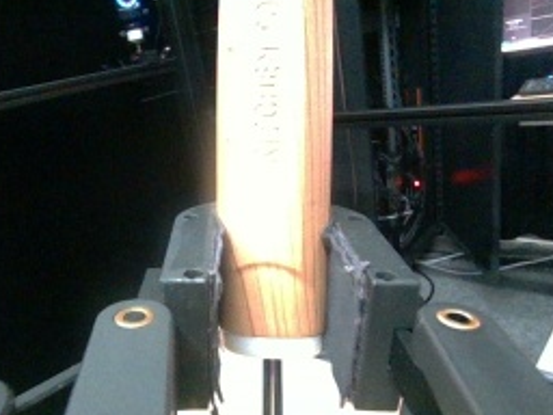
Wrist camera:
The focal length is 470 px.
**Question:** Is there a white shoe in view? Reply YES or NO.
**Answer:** NO

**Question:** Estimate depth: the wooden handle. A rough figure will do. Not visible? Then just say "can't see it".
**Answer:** 10 centimeters

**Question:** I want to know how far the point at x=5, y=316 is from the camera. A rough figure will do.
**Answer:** 111 centimeters

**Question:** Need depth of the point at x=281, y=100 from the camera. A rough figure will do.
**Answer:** 10 centimeters

